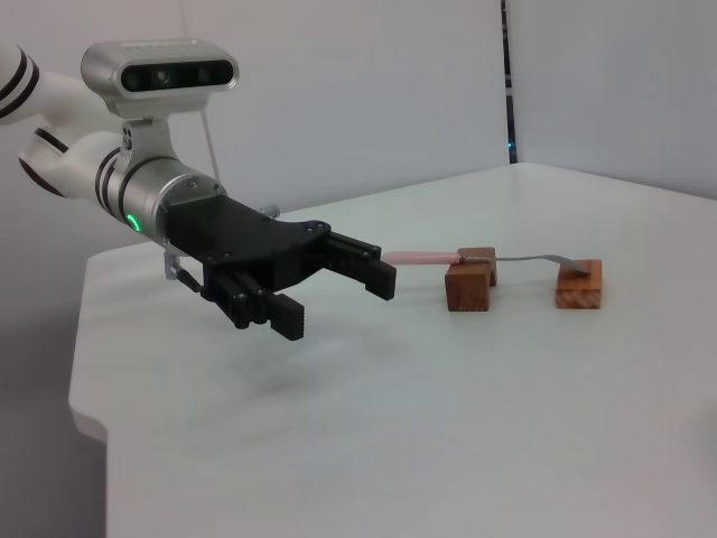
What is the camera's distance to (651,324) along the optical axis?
432 millimetres

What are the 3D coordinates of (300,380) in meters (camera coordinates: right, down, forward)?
(-0.040, 0.068, 0.421)

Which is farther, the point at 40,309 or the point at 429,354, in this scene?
the point at 40,309

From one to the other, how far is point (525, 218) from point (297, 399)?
0.38 meters

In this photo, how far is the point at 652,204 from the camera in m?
0.68

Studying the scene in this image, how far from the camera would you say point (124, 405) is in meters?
0.42

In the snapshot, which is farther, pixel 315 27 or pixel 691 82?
pixel 315 27

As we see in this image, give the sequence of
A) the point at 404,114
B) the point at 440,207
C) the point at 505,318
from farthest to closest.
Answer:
the point at 404,114, the point at 440,207, the point at 505,318

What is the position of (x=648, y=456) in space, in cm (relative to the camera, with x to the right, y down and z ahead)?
(12.7, 8.4, 30.9)

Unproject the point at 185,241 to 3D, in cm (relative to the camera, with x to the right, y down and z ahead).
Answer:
(-10.4, -1.7, 39.3)

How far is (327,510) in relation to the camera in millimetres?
302

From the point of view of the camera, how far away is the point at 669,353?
394 mm

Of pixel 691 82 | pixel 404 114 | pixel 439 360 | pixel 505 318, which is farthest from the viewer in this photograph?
pixel 404 114

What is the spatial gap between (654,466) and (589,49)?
0.59 metres

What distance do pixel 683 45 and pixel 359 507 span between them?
22.18 inches

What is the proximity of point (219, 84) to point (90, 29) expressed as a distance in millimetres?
449

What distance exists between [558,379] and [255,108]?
0.56 m

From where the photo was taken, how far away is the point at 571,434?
1.091ft

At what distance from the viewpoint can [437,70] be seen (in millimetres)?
870

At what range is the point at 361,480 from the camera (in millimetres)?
319

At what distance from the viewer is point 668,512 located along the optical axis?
27.4cm

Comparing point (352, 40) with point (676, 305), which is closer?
point (676, 305)

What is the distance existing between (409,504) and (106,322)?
1.182 ft
